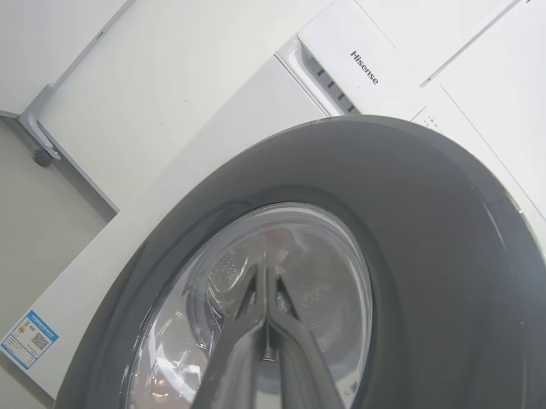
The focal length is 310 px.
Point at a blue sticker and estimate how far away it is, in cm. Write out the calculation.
Position in the image: (27, 339)
Opposite edges: (15, 327), (43, 353)
Size in the image = √((43 − 15)² + (353 − 327)²) = 38 px
True size ≈ 6.0 cm
Distance from the camera = focal length × true size / size in the image = 310 × 6.0 / 38 = 48.9 cm
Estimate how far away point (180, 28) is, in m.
0.830
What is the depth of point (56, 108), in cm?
92.4
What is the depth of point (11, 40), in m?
0.715
